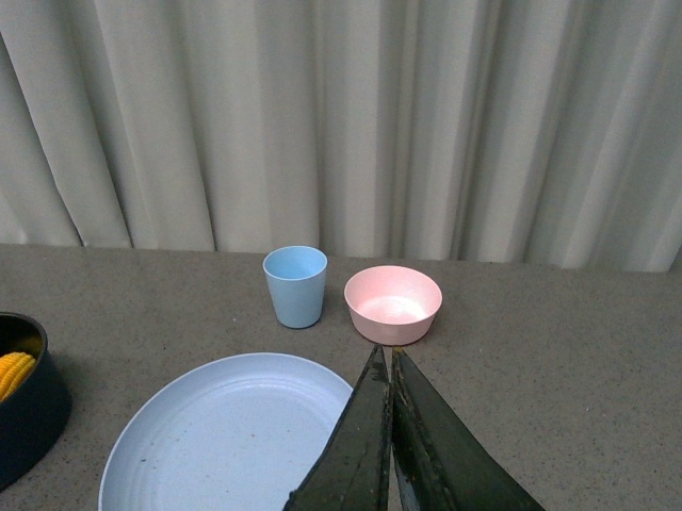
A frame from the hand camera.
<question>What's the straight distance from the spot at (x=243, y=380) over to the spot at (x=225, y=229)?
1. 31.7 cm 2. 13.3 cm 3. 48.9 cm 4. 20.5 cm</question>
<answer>1. 31.7 cm</answer>
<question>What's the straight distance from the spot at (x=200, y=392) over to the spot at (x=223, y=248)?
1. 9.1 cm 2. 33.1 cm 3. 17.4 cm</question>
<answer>2. 33.1 cm</answer>
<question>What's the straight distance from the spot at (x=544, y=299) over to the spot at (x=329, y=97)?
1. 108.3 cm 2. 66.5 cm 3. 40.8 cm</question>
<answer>3. 40.8 cm</answer>
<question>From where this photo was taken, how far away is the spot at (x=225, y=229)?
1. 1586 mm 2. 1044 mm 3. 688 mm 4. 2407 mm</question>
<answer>3. 688 mm</answer>
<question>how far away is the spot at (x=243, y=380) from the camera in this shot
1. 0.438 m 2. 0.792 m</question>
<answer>1. 0.438 m</answer>
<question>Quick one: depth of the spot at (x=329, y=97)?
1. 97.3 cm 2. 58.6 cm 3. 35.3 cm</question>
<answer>2. 58.6 cm</answer>
